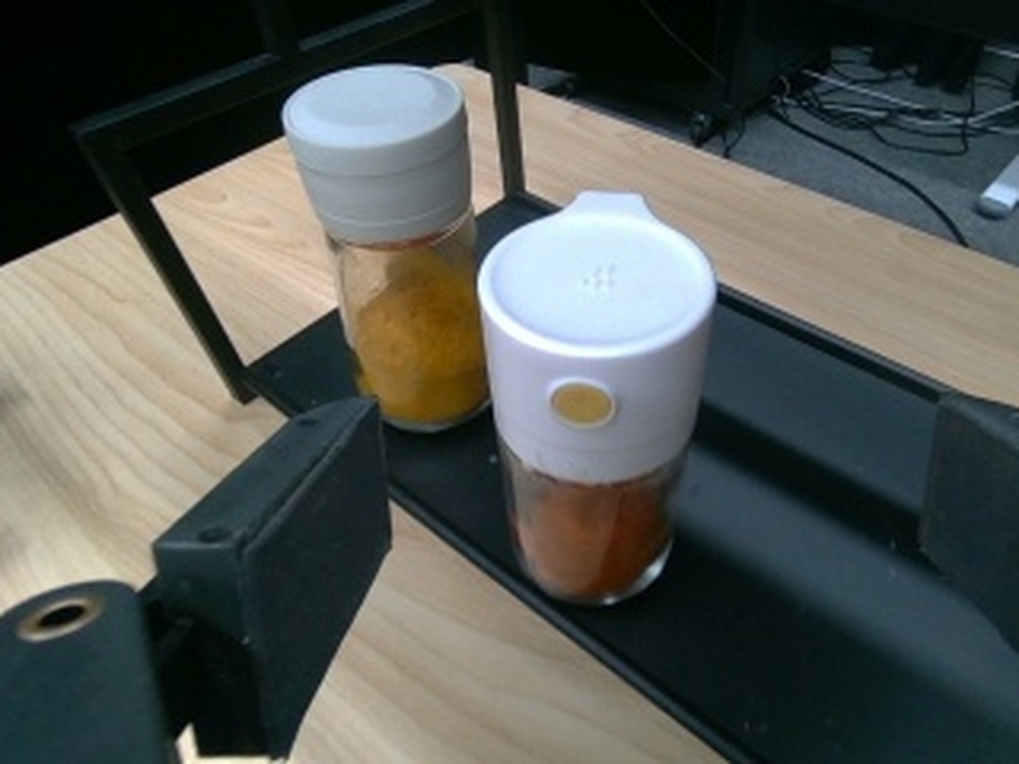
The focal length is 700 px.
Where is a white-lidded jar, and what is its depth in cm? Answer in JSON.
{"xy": [377, 119], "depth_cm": 20.9}
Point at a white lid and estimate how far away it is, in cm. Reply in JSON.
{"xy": [597, 281], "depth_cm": 17.2}
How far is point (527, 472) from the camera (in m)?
0.196
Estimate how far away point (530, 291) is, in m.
0.170
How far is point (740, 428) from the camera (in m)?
0.308
